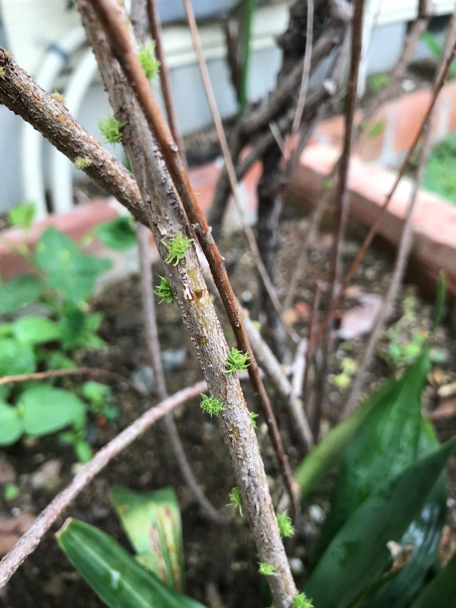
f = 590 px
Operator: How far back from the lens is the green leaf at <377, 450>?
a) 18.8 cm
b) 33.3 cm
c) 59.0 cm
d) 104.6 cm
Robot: b
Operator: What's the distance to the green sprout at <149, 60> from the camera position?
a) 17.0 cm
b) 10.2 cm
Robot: a
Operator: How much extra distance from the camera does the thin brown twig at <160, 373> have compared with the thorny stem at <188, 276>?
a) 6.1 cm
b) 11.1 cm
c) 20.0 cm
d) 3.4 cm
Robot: c
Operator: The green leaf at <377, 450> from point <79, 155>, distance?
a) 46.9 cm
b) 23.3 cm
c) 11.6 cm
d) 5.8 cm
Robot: b
